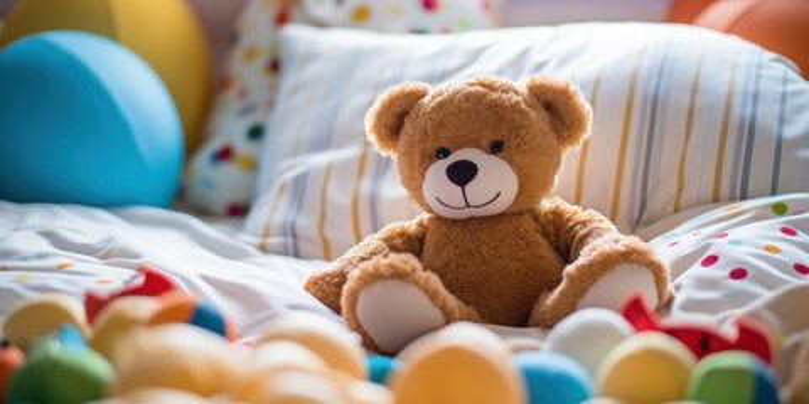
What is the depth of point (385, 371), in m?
0.87
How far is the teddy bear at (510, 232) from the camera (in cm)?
113.6
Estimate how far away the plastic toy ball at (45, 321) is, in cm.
87.8
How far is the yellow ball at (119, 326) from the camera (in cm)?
83.3
